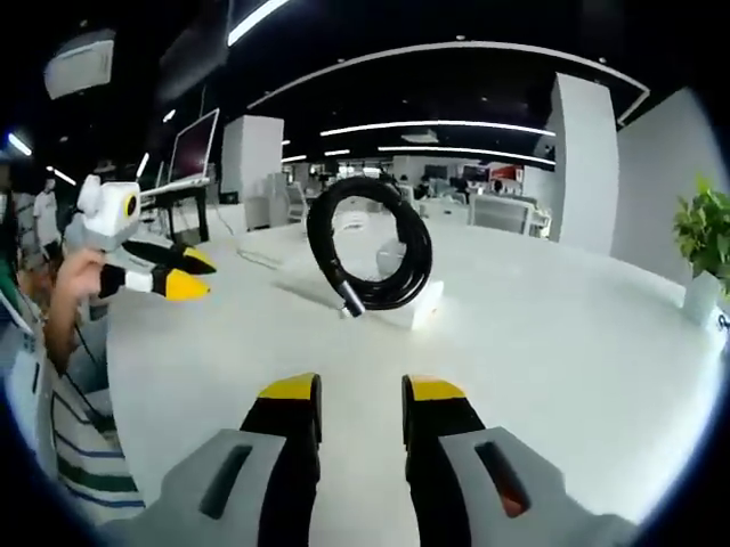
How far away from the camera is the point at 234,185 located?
4094 millimetres

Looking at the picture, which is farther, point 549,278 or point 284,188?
point 284,188

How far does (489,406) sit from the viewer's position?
13.6 centimetres

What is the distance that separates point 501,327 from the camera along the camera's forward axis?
23.7 cm

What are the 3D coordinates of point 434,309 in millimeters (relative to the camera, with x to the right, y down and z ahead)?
(82, 41, 270)

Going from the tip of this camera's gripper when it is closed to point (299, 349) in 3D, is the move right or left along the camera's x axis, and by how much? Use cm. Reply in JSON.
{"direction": "left", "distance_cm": 6.6}

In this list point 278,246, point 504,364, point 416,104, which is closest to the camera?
point 504,364

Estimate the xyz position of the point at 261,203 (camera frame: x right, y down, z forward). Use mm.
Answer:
(-1962, -1365, 4273)

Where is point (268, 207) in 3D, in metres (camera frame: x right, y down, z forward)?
(-1.808, -1.262, 4.280)

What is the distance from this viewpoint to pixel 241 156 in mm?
3841

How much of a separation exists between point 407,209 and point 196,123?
92.6 cm

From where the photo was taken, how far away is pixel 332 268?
146 millimetres

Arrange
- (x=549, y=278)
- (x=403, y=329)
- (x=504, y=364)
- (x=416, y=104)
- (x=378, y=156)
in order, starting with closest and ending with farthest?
(x=504, y=364), (x=403, y=329), (x=549, y=278), (x=416, y=104), (x=378, y=156)

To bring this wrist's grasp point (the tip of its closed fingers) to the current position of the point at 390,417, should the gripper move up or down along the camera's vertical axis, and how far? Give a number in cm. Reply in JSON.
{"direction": "down", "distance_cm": 3.6}

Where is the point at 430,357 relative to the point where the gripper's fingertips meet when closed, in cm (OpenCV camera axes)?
(4.8, 1.8, 6.8)

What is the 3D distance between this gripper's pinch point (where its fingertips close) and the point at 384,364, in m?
0.063

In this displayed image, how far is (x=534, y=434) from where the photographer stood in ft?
0.338

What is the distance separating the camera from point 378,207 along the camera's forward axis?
265.3 centimetres

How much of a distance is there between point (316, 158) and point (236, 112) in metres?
2.257

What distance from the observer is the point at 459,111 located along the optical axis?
326.1cm

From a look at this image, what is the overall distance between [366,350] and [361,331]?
0.105 ft

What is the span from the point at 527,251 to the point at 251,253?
0.726 m

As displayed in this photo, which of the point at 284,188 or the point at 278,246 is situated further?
the point at 284,188

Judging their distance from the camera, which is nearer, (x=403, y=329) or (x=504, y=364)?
(x=504, y=364)

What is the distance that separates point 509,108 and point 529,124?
614mm

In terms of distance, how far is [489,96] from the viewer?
2.503 m

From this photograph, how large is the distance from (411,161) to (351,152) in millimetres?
1391
